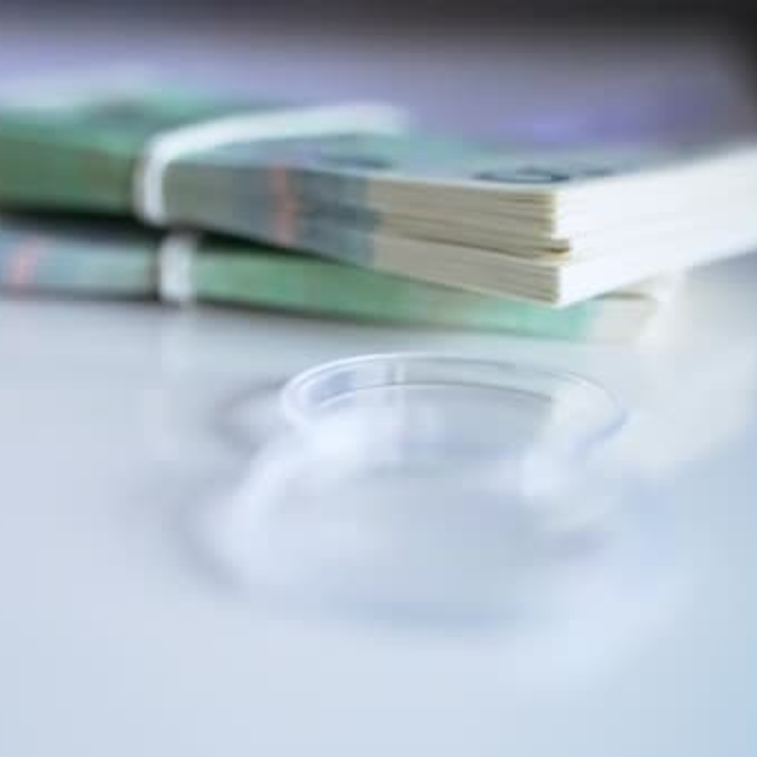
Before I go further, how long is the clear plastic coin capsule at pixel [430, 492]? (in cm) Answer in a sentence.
I'd guess 4.6 cm.
